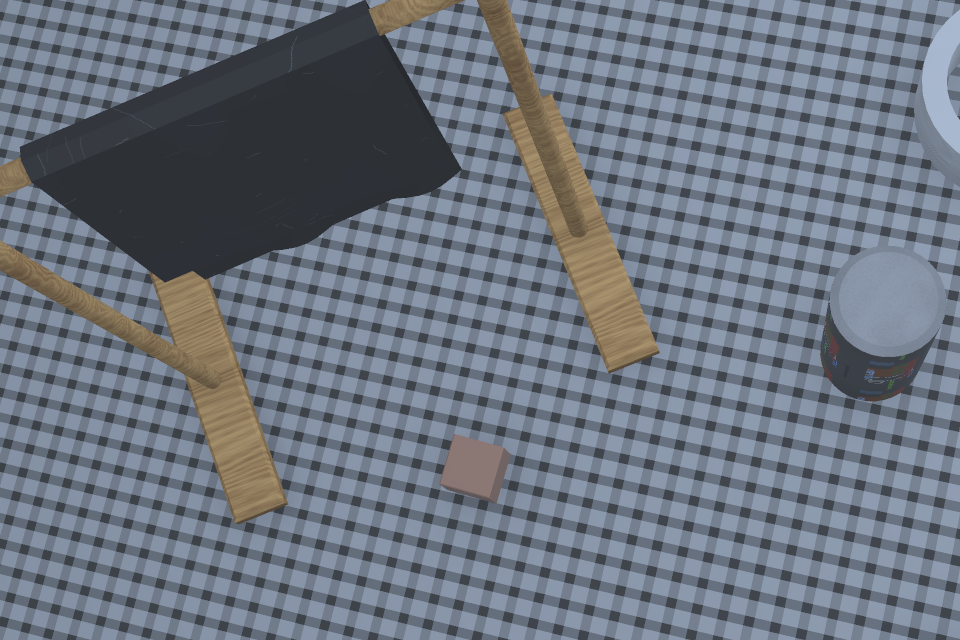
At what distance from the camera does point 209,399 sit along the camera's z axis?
3.203 feet

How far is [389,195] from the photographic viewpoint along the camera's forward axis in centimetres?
84.2

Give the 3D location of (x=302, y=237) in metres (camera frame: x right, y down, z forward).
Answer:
(-0.085, -0.040, 0.840)

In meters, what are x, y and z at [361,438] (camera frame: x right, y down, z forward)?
(-0.066, 0.066, 0.971)

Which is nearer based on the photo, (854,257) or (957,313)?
(854,257)

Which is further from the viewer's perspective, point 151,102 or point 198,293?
point 198,293

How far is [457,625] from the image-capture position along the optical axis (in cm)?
94.1

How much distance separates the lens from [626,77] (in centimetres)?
99.1

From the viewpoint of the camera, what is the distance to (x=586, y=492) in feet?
3.101

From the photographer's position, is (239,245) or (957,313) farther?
(957,313)

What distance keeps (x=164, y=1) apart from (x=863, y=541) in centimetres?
51.2

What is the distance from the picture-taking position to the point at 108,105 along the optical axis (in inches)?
40.82

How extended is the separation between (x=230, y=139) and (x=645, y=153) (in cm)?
37.2

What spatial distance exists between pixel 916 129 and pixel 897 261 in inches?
6.80

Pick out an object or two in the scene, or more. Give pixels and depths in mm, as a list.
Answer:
- can (881, 322): 806 mm

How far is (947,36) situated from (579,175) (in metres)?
0.209

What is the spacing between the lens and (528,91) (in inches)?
28.84

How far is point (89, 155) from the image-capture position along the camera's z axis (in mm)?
630
